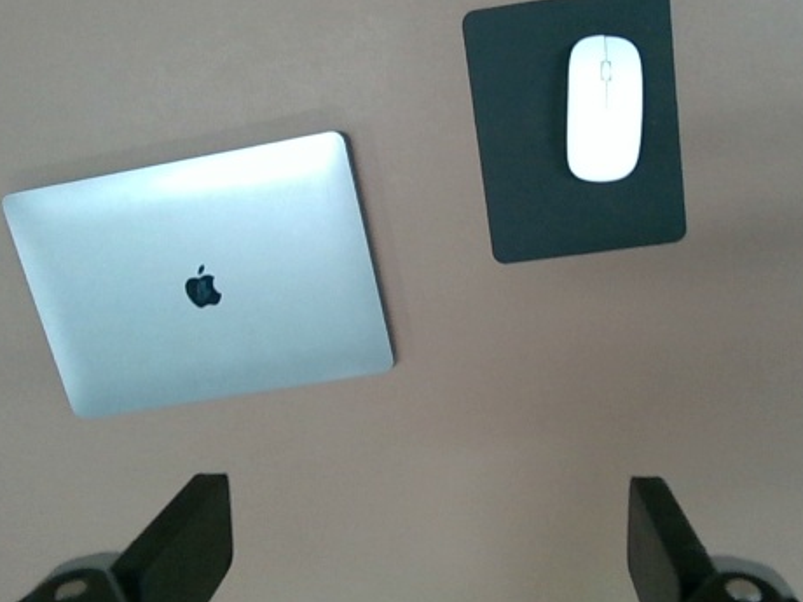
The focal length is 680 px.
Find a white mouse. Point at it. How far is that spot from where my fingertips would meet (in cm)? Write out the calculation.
Where the fingertips would meet: pixel (429, 511), depth ≈ 16.4 cm
White mouse: pixel (606, 110), depth ≈ 52.4 cm
Forward = object depth - fingertip depth = 52.4 - 16.4 = 36.0 cm
Right of the fingertips ≈ 11.5 cm
Down from the fingertips ≈ -17.4 cm
Distance = √(forward² + right² + down²) = √(36.0² + 11.5² + (-17.4)²) = 41.6 cm
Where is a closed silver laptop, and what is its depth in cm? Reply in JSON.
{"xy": [206, 274], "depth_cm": 58.3}
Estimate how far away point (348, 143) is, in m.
0.564
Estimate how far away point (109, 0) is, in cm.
54.3
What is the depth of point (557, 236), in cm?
57.6
